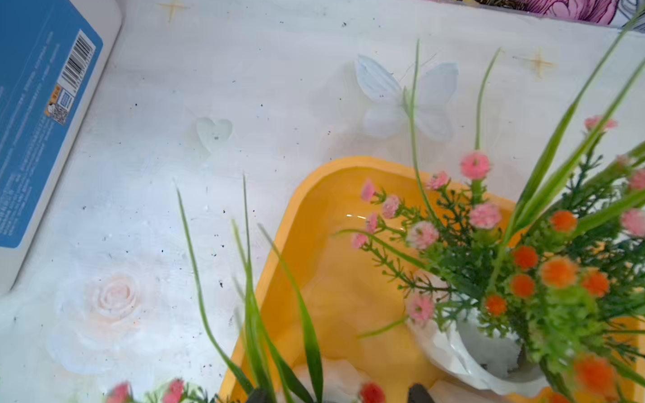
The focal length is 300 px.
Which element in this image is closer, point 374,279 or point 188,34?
point 374,279

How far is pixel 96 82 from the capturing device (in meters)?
0.305

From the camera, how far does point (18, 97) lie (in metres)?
0.237

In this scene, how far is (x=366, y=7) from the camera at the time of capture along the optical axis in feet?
1.119

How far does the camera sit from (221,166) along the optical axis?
0.291 meters

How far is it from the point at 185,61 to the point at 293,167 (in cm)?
15.3

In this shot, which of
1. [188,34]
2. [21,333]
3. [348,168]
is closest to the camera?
[348,168]

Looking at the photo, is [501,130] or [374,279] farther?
[501,130]

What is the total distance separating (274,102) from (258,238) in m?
0.127

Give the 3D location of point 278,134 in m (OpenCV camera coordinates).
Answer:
(-0.041, -0.059, 0.300)

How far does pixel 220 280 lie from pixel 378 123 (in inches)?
7.90

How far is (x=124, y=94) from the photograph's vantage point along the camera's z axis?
1.025 ft

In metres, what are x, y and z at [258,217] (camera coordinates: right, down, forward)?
(-0.057, 0.015, 0.278)

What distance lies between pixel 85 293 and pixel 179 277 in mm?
78

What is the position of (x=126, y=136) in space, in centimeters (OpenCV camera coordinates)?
(-18.4, -5.6, 30.0)

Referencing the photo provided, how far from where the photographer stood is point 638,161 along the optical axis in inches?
4.89

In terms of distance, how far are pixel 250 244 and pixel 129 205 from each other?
114mm

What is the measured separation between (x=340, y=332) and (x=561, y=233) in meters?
0.179

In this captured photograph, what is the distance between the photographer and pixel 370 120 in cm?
30.2

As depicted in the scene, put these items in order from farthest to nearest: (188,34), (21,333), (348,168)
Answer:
(188,34) > (21,333) > (348,168)

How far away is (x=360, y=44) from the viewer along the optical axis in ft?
1.077

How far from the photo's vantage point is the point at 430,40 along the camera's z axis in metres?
0.330
